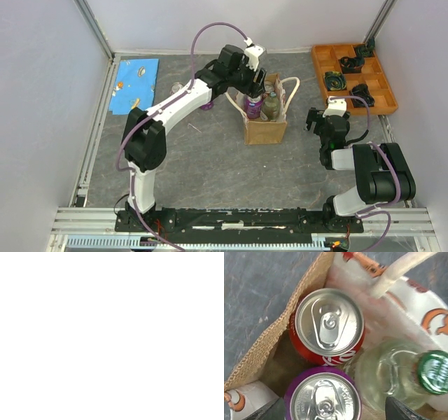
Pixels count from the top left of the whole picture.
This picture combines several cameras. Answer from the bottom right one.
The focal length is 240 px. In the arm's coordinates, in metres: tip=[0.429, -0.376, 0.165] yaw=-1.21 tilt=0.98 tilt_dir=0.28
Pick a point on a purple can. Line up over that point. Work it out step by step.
Purple can: at (322, 405)
Where the gripper would land: (328, 398)
Offset right in the image ≈ -0.004 m
Offset up in the image ≈ -0.005 m
Image right, in the arm's axes = (cos(yaw), sin(yaw)) = (cos(-1.21), sin(-1.21)) = (0.353, -0.936)
Image up, in the arm's axes = (-sin(yaw), cos(yaw)) = (0.936, 0.353)
Move = offset right · image right + offset up · image up = -0.004 · (0.353, -0.936) + (-0.005) · (0.936, 0.353) = (-0.006, 0.002) m
New position = tip + move = (0.429, -0.376) + (-0.006, 0.002) = (0.423, -0.374) m
Distance to move = √((-0.006)² + 0.002²) = 0.006 m
Lined up before the move (within 0.02 m)? 0.006 < 0.02, so yes
